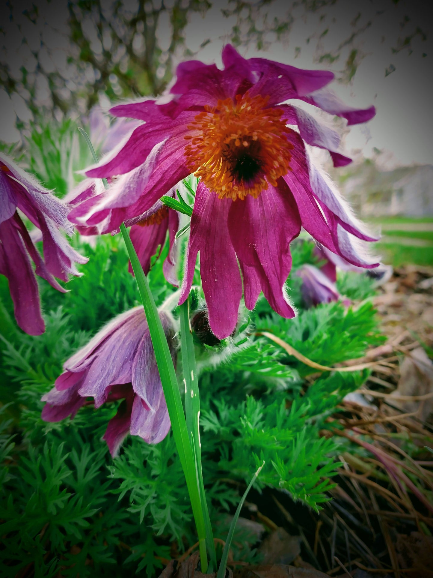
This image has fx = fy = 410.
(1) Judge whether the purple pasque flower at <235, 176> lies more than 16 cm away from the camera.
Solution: No.
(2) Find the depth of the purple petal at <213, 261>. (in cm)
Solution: 10.2
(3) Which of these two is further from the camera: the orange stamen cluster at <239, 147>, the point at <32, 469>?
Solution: point at <32, 469>
